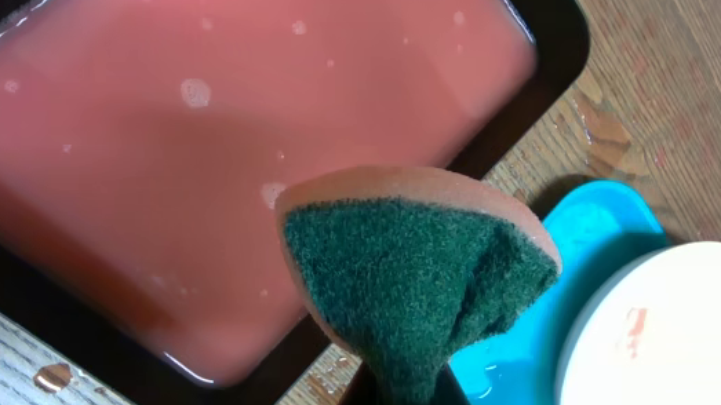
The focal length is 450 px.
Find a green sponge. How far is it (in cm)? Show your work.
Location: (423, 272)
Opposite edges: (338, 200), (477, 339)
Span in the image = √((477 − 338)² + (339 − 200)²) = 197 px
Real span ≈ 3.5 cm
Distance from the camera = focal length × real span / span in the image = 450 × 3.5 / 197 = 8.0 cm
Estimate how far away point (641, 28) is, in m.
0.29
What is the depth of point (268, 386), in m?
0.20
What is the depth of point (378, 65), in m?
0.23
